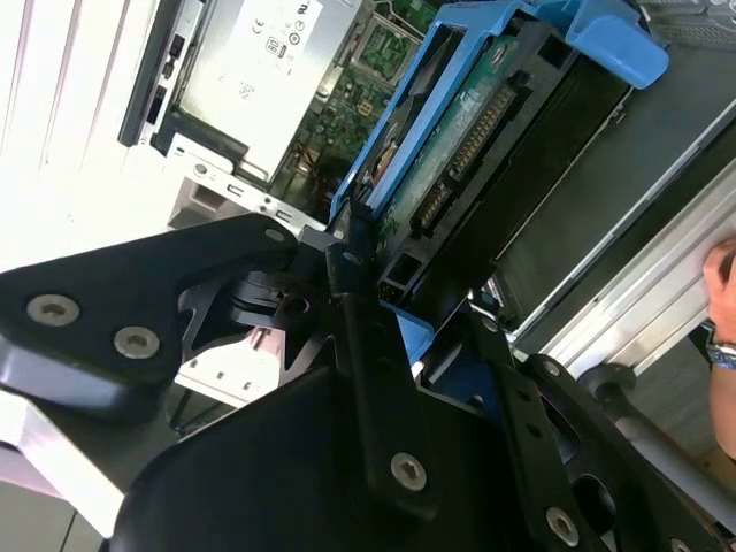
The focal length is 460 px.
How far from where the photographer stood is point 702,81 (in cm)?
33.7

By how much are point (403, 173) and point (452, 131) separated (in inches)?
1.04

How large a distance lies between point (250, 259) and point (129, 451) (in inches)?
1.88

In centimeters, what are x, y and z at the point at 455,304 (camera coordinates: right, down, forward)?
(2.6, 0.9, 13.1)

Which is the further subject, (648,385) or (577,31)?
(648,385)

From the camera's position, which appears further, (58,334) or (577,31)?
(577,31)

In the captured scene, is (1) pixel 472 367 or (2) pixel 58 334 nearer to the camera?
(2) pixel 58 334

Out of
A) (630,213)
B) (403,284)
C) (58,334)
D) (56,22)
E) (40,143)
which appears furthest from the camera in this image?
(40,143)

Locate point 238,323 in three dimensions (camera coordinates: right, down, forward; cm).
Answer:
(-3.1, 1.2, 10.9)

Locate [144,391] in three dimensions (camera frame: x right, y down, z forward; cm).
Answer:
(-3.3, 1.8, 6.7)

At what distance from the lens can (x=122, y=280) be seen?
8.0cm

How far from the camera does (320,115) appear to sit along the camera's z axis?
444mm

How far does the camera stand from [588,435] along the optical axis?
0.344ft

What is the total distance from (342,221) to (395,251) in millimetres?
41

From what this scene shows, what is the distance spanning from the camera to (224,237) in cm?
10.4

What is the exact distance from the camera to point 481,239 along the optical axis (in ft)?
0.404

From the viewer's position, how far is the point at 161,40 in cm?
27.3

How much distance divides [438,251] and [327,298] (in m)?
0.034

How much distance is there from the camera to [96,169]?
49.5 cm

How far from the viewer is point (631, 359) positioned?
24.29 inches

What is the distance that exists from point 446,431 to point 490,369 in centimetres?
2.6

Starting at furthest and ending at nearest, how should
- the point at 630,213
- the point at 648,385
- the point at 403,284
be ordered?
the point at 648,385
the point at 630,213
the point at 403,284

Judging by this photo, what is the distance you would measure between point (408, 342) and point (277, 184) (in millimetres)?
241
